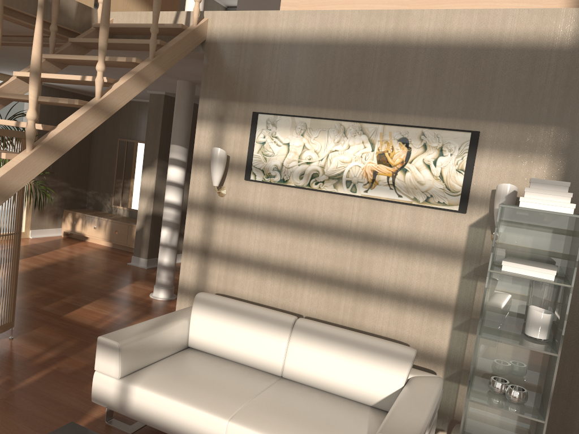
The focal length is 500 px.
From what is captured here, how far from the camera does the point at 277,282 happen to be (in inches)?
140

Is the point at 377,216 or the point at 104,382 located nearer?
the point at 104,382

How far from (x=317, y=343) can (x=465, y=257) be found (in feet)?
3.37

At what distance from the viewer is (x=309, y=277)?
345 centimetres

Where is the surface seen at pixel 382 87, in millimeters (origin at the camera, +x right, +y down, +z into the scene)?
(591, -821, 3185)

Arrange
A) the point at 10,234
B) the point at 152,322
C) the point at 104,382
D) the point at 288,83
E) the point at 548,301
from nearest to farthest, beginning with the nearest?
the point at 548,301 < the point at 104,382 < the point at 152,322 < the point at 288,83 < the point at 10,234

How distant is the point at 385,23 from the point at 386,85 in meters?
0.39

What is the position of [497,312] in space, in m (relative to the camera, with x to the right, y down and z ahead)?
(1.11, 0.51, 2.69)

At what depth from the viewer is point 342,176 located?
10.8 ft

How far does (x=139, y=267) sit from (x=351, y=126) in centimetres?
457

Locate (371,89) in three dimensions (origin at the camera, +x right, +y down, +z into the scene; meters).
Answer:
(0.52, -0.82, 3.22)

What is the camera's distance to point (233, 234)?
145 inches

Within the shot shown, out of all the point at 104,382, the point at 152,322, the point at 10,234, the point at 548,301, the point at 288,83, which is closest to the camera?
the point at 548,301

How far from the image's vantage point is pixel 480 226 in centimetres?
297

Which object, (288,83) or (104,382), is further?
(288,83)

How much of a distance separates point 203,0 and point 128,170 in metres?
3.84

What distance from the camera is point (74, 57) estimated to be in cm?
343

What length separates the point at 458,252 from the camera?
9.94 feet

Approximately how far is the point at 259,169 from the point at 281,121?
0.37 metres

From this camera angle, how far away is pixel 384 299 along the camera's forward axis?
10.6ft

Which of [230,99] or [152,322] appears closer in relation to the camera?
[152,322]

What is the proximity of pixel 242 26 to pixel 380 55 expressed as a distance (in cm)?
105

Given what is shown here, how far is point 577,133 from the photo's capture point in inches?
108
